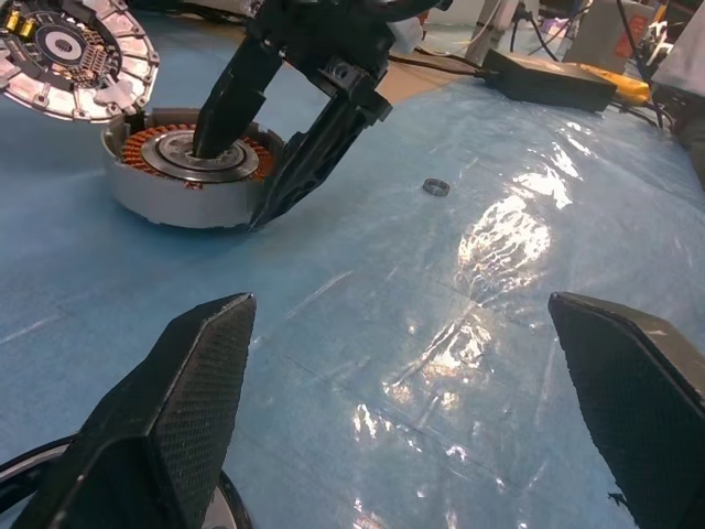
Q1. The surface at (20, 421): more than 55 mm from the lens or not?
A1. yes

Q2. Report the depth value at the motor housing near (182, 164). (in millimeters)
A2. The motor housing near (182, 164) sits about 215 mm away.

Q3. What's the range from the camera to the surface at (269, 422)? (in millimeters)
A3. I'd estimate 141 mm.

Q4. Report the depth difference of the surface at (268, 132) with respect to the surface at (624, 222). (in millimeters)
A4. -97 mm.

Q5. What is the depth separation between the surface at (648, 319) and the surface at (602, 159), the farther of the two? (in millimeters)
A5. The gap is 409 mm.

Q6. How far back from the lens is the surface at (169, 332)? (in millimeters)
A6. I'd estimate 77 mm.

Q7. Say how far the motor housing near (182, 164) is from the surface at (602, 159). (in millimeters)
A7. 460 mm or so.

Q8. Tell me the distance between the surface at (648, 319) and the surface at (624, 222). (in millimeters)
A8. approx 328 mm

